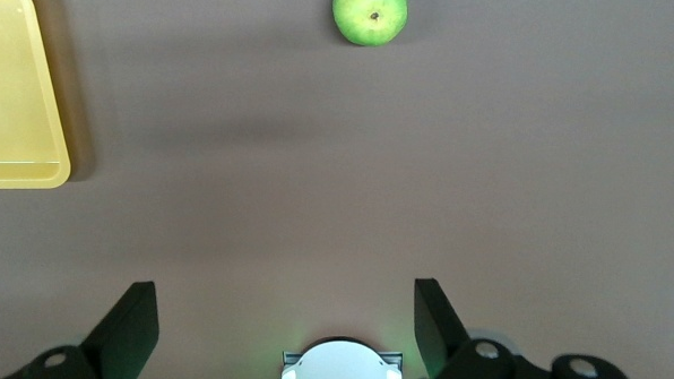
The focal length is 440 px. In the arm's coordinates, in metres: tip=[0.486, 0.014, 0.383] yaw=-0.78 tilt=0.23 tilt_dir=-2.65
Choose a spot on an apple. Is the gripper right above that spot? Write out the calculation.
Apple: pixel (369, 1)
Where the gripper would land: (324, 72)
Offset right in the picture: about 0.046 m
Offset up in the picture: about 0.085 m
Picture right, in the arm's axes = (cos(yaw), sin(yaw)) = (cos(-0.78), sin(-0.78)) = (0.711, -0.703)
Picture up, in the arm's axes = (-sin(yaw), cos(yaw)) = (0.703, 0.711)
Move = offset right * picture right + offset up * picture up = 0.046 * (0.711, -0.703) + 0.085 * (0.703, 0.711) = (0.092, 0.028) m
Goal = tip + move = (0.486, 0.014) + (0.092, 0.028) = (0.578, 0.042) m
Length of the move = sqrt(0.092^2 + 0.028^2) = 0.096 m
Lined up (within 0.02 m)? 0.096 >= 0.02, so no
